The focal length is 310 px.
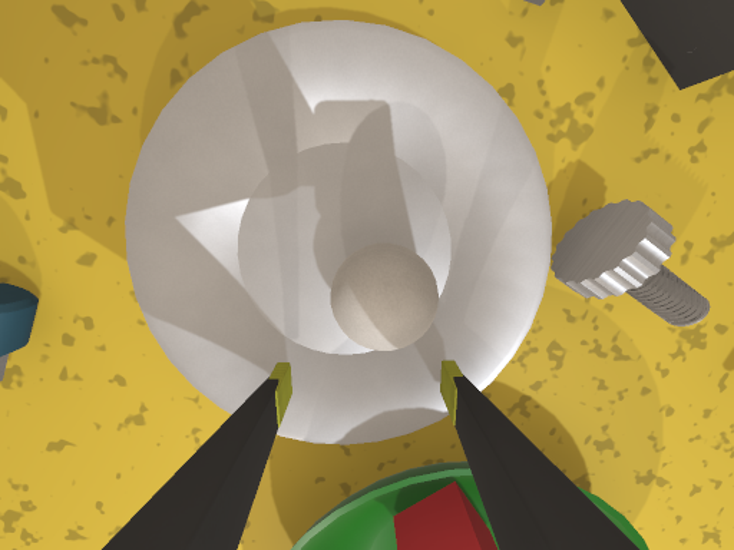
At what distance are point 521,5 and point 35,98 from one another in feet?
0.63

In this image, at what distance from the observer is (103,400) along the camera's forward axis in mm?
145

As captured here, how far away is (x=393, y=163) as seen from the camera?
126 millimetres

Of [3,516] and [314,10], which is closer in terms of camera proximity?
[314,10]

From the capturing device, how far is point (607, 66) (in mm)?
126

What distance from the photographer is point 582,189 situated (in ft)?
0.45

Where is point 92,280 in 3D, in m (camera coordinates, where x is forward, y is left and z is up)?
(0.134, 0.118, -0.002)

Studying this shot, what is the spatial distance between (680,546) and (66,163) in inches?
14.38

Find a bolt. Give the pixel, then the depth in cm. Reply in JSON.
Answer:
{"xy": [625, 261], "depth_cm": 10.5}

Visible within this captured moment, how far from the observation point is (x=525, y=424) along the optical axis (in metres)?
0.16

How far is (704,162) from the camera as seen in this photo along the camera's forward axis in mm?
135

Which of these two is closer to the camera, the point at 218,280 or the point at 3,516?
the point at 218,280

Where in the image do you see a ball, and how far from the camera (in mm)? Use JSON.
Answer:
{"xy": [384, 297], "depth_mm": 96}

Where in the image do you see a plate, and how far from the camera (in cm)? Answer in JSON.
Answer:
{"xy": [318, 189], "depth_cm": 12.7}

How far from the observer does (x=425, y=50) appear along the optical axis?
0.11m

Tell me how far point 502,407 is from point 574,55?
0.16 metres

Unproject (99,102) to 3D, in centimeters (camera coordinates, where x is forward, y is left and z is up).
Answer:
(12.1, 10.4, 6.7)

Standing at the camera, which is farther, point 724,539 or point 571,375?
point 724,539

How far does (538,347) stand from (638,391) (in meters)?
0.06

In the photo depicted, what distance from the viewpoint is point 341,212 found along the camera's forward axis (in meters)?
0.13
